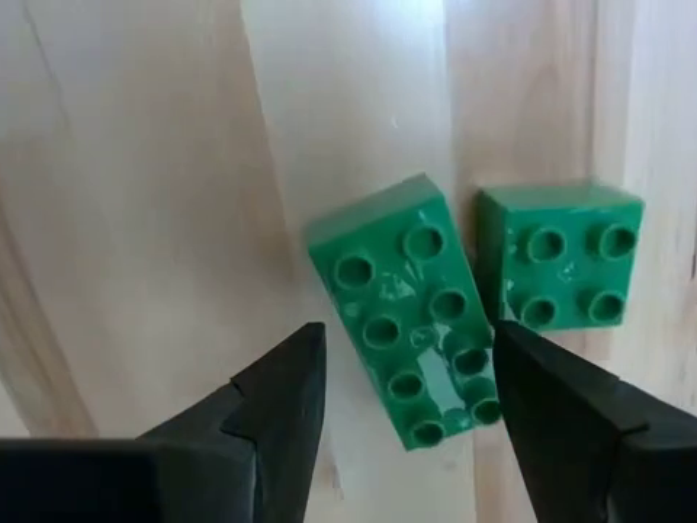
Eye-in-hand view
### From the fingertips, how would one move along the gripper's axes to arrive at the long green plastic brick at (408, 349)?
0.0 centimetres to the left, 0.3 centimetres down, 0.2 centimetres forward

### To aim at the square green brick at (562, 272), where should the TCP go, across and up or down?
3.5 centimetres to the right, 1.5 centimetres up

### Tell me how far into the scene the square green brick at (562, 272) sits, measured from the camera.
Approx. 10.9 centimetres

